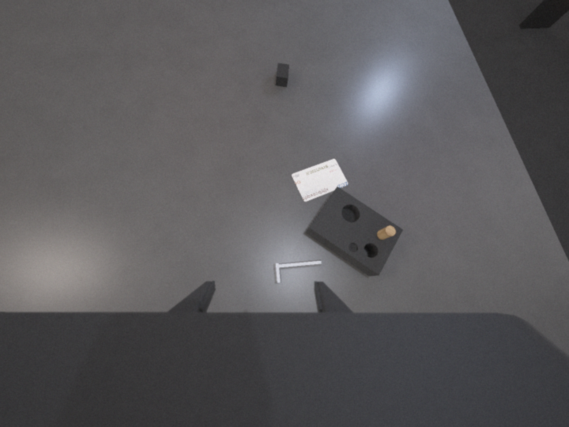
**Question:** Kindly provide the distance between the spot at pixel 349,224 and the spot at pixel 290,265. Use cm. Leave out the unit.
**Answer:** 10.9

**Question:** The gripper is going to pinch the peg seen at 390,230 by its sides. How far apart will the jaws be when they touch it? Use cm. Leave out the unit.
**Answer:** 1.5

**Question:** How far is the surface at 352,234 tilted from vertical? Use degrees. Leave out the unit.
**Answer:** 90

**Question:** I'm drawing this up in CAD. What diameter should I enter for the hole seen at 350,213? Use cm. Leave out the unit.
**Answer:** 2.9

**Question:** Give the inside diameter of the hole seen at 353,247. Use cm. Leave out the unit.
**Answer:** 1.5

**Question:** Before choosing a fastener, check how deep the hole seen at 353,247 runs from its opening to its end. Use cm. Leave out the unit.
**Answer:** 0.5

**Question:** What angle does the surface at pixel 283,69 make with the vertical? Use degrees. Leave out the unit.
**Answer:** 90

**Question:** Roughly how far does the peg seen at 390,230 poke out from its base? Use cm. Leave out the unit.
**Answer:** 2.7

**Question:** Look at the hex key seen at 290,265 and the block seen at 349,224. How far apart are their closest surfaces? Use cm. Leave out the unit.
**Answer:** 2.3

